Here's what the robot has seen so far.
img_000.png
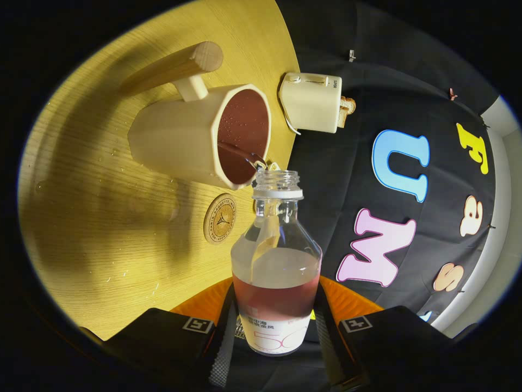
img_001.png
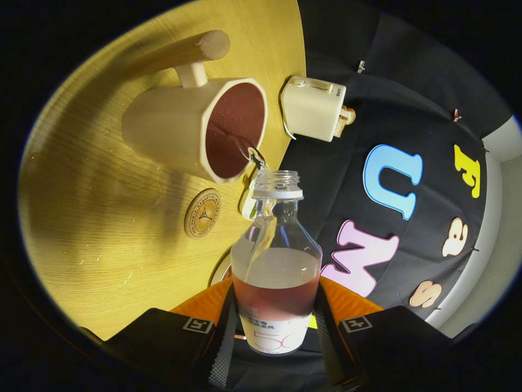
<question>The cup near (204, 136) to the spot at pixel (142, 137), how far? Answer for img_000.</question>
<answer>approx 7.0 cm</answer>
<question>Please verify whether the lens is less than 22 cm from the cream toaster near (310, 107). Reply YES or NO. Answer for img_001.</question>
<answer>NO.</answer>
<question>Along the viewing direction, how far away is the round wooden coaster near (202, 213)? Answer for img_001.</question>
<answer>25.4 cm, roughly.</answer>
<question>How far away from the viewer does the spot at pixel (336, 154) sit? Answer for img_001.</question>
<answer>It's 65.3 cm away.</answer>
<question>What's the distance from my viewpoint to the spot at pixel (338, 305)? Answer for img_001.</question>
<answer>The spot at pixel (338, 305) sits about 8.1 cm away.</answer>
